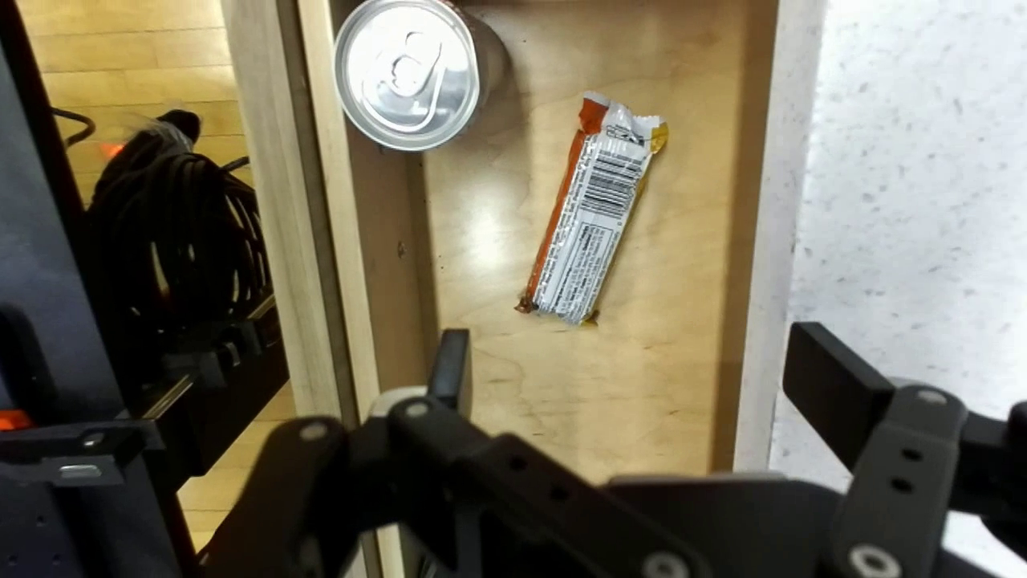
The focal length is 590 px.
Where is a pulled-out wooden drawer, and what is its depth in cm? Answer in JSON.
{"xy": [347, 241], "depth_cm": 24.8}
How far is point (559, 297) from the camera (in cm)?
32.1
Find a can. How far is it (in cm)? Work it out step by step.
Pixel: (407, 76)
Edge pixels: (335, 75), (479, 75)
Apparent size = 479 - 335 = 144 px
Actual size ≈ 5.3 cm
Depth = focal length · actual size / apparent size = 590 · 5.3 / 144 = 21.7 cm
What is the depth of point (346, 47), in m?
0.212
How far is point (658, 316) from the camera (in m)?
0.349
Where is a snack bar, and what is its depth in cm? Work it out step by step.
Pixel: (594, 213)
Edge pixels: (560, 318), (627, 109)
Apparent size = √((627 - 560)² + (318 - 109)²) = 219 px
Actual size ≈ 11.6 cm
Depth = focal length · actual size / apparent size = 590 · 11.6 / 219 = 31.3 cm
